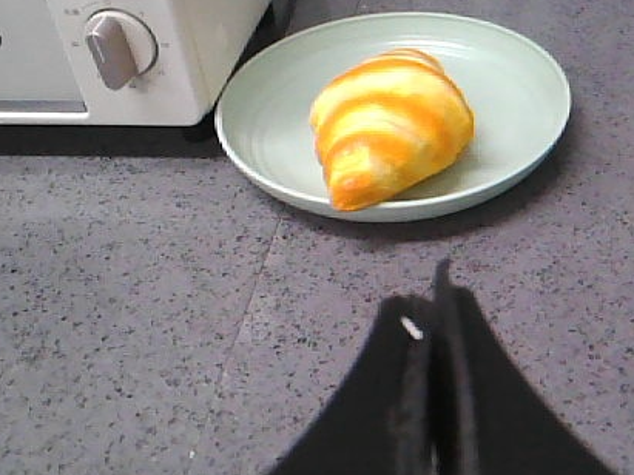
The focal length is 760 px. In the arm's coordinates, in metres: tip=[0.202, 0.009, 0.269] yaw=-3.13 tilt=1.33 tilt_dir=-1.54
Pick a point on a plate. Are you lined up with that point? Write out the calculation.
Plate: at (528, 102)
Spot straight below the gripper: below the image
Gap right in the image ≈ 0.049 m
Gap up in the image ≈ 0.296 m
Image right, in the arm's axes = (cos(yaw), sin(yaw)) = (cos(-3.13), sin(-3.13)) = (-1.000, -0.012)
Image up, in the arm's axes = (-sin(yaw), cos(yaw)) = (0.012, -1.000)
Move = gap right × image right + gap up × image up = 0.049 × (-1.000, -0.012) + 0.296 × (0.012, -1.000) = (-0.045, -0.297) m
Target = tip + move = (0.202, 0.009) + (-0.045, -0.297) = (0.157, -0.288) m
Distance to move = √((-0.045)² + (-0.297)²) = 0.300 m
Lined up (within 0.02 m)? 0.300 ≥ 0.02, so no
